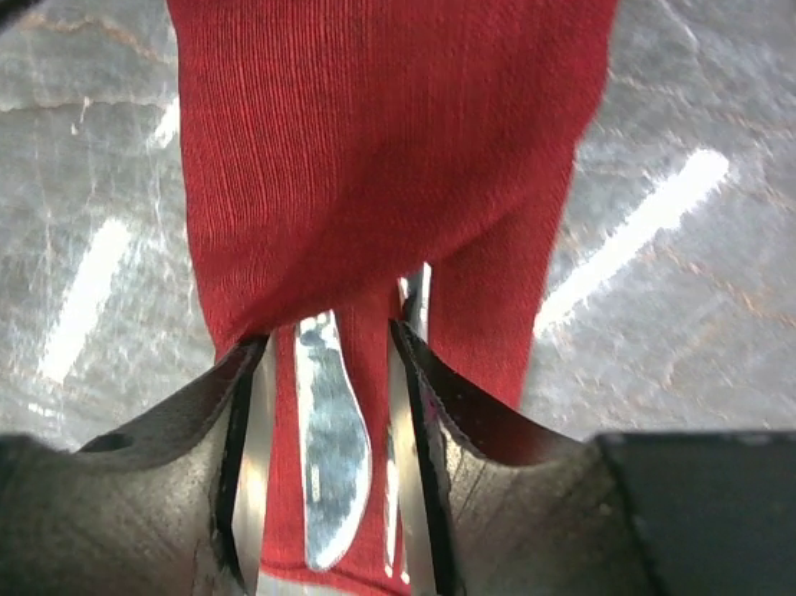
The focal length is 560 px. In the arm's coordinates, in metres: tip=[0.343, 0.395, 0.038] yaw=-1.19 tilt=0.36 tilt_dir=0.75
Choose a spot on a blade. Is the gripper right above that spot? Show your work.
Blade: pixel (334, 430)
Going straight down, the gripper lands at: (333, 325)
Gap right in the image ≈ 0.000 m
Gap up in the image ≈ -0.040 m
Image right, in the arm's axes = (cos(yaw), sin(yaw)) = (cos(-1.19), sin(-1.19)) = (0.372, -0.928)
Image up, in the arm's axes = (-sin(yaw), cos(yaw)) = (0.928, 0.372)
Move = gap right · image right + gap up · image up = 0.000 · (0.372, -0.928) + (-0.040) · (0.928, 0.372) = (-0.037, -0.015) m
Target = tip + move = (0.343, 0.395) + (-0.037, -0.015) = (0.306, 0.380) m
Length of the move = √((-0.037)² + (-0.015)²) = 0.040 m
Lined up (within 0.02 m)? 0.040 ≥ 0.02, so no
